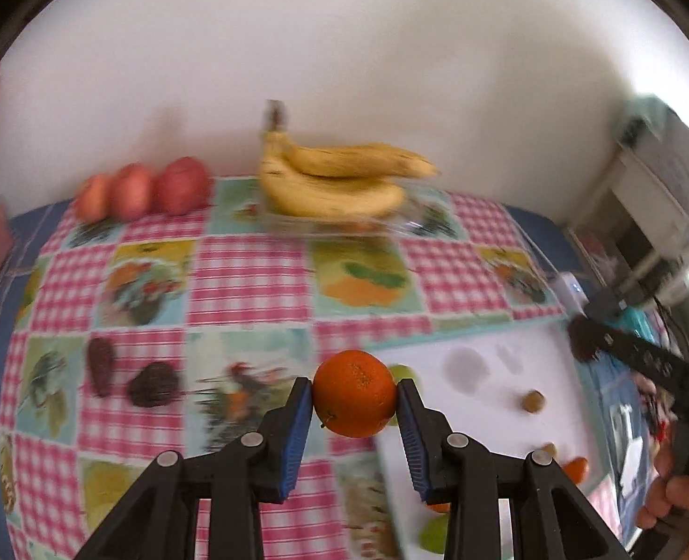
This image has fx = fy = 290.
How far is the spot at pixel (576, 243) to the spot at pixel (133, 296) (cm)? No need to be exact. I get 82cm.
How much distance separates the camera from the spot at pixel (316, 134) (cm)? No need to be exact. Maybe 37cm.
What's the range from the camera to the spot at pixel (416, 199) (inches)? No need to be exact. Depth: 17in.
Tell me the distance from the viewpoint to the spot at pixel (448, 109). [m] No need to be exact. The spot at pixel (448, 109) sits about 0.36m away.
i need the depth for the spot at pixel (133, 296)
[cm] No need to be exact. I'd say 24cm.
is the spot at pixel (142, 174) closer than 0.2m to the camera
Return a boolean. false
